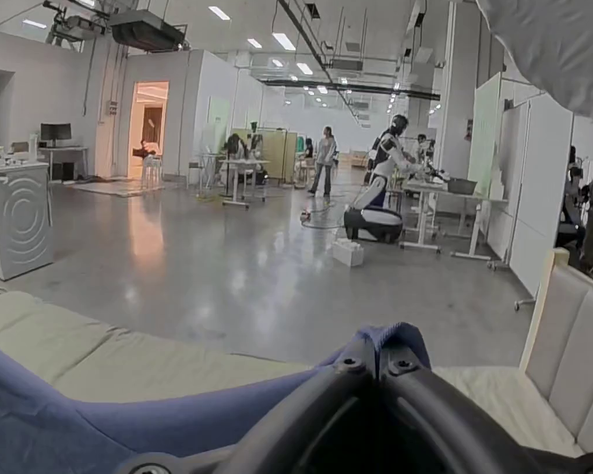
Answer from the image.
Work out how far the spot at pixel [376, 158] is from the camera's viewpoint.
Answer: ~371.0 cm
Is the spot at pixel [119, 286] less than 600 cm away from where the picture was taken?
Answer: yes
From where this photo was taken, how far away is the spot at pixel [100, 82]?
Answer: ~604.0 cm
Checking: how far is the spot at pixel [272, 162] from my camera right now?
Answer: ~679.9 cm
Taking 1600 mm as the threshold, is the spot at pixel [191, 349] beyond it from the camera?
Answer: no
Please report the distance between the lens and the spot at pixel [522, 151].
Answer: ~260.0 cm
